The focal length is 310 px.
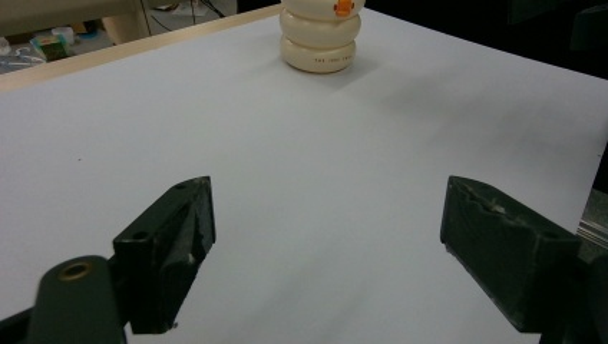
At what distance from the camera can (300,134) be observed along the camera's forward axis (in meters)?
0.31

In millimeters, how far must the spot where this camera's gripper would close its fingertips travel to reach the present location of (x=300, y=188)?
147

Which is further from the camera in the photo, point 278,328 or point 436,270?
point 436,270

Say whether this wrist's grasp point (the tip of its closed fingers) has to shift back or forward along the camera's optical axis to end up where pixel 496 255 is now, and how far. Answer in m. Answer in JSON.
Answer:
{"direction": "back", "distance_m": 0.037}

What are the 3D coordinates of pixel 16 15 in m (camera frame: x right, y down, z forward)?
(-1.159, -0.634, 1.252)

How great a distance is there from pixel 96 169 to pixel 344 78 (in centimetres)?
29.3

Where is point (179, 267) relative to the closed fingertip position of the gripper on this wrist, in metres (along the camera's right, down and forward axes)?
(-0.037, 0.014, -0.045)

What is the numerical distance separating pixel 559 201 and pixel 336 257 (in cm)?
21.0

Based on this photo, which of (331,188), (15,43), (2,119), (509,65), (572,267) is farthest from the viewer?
(15,43)

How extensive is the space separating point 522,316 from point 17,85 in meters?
0.53

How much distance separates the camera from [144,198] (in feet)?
0.79

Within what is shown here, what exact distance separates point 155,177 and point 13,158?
124 millimetres

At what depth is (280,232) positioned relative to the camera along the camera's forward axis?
0.23m

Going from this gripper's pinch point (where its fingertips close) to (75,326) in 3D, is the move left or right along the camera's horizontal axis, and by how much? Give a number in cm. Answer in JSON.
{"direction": "left", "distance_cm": 4.4}

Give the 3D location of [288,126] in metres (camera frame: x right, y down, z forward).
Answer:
(-0.015, -0.046, 0.319)

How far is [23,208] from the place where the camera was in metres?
0.23

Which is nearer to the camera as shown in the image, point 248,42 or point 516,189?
point 516,189

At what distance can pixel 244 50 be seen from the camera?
44.1 cm

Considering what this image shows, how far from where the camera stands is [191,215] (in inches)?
2.99

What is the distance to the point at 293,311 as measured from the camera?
0.19 meters

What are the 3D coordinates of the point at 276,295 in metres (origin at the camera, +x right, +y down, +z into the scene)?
(-0.017, 0.077, 0.193)

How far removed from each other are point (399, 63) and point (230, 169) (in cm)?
30.3

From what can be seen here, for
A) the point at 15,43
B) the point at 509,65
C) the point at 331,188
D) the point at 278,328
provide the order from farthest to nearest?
the point at 15,43 > the point at 509,65 > the point at 331,188 > the point at 278,328

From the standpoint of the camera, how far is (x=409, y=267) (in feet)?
0.70

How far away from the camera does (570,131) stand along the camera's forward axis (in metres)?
0.35

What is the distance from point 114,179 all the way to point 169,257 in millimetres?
225

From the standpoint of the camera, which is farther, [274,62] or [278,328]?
[274,62]
